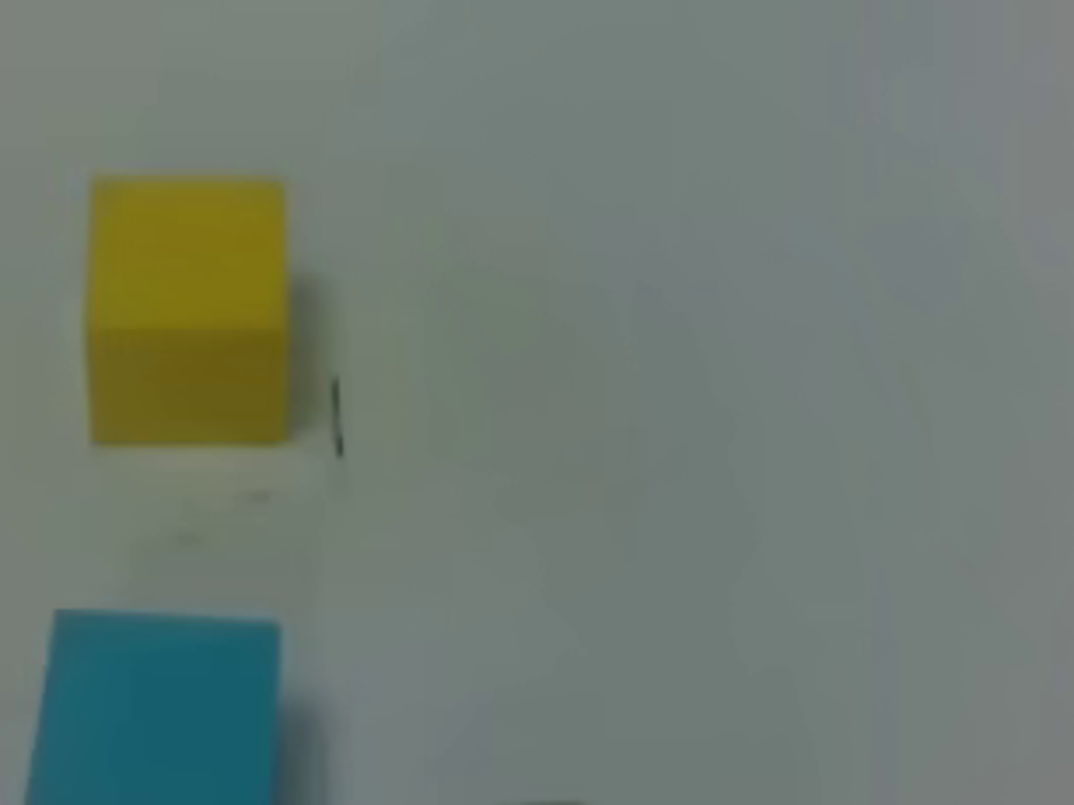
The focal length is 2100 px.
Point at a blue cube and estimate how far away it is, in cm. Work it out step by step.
Position in the image: (152, 789)
Opposite edges: (34, 763), (275, 772)
Size in the image = sqrt((275 - 34)^2 + (772 - 763)^2) = 241 px
Physical size: about 4.0 cm
Distance = focal length * physical size / size in the image = 2100 * 4.0 / 241 = 34.9 cm
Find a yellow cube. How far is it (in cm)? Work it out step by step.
Position in the image: (183, 253)
Opposite edges: (187, 180), (187, 442)
Size in the image = 442 - 180 = 262 px
Physical size: about 5.4 cm
Distance = focal length * physical size / size in the image = 2100 * 5.4 / 262 = 43.3 cm
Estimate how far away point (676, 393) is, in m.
0.45
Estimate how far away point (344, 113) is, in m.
0.50
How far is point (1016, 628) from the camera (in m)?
0.42
